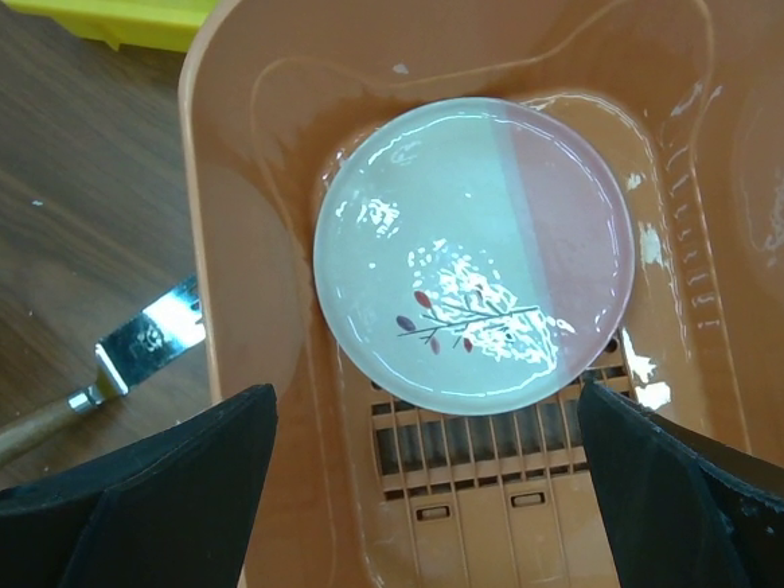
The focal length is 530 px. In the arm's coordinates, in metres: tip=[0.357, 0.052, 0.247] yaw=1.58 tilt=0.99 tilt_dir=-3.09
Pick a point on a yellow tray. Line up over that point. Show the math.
Yellow tray: at (148, 23)
Spot straight below the gripper: (449, 392)
Error right in the picture ≈ -0.204 m
Error up in the picture ≈ 0.251 m
Picture right, in the arm's axes = (cos(yaw), sin(yaw)) = (cos(1.58), sin(1.58)) = (-0.009, 1.000)
Picture up, in the arm's axes = (-sin(yaw), cos(yaw)) = (-1.000, -0.009)
Move = error right · picture right + error up · picture up = -0.204 · (-0.009, 1.000) + 0.251 · (-1.000, -0.009) = (-0.249, -0.206) m
Target = tip + move = (0.357, 0.052) + (-0.249, -0.206) = (0.108, -0.154) m
Length of the move = √((-0.249)² + (-0.206)²) = 0.323 m
Already lined up (within 0.02 m)? 0.323 ≥ 0.02, so no
